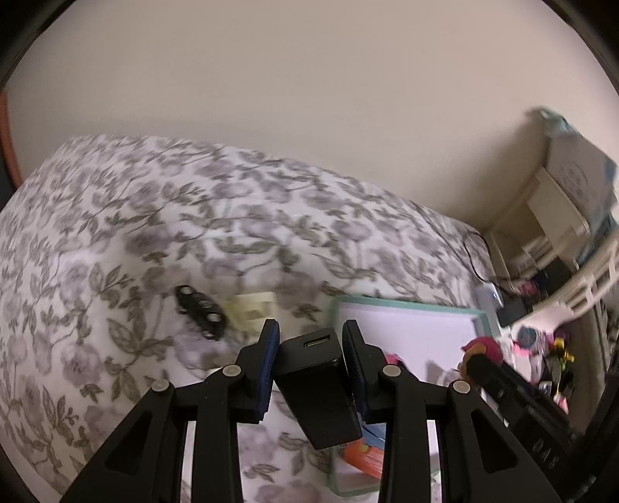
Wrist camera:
Distance, the spot at (155, 217) to the teal-rimmed tray at (410, 306) in centimeters?

38.9

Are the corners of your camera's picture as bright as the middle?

No, the corners are darkened, with black at the edges of the picture.

How much greater is the camera distance to the black perforated strip at (199, 312) than to the black block-shaped adapter at (315, 391) in centimeters?

12.8

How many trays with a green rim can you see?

There is one tray with a green rim.

depth from camera for the spot at (155, 217)
I need it in centimeters.

29.8

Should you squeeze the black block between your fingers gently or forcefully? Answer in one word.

Gently

What's the range from the camera to the teal-rimmed tray at (410, 306) in centimeters?

29.8

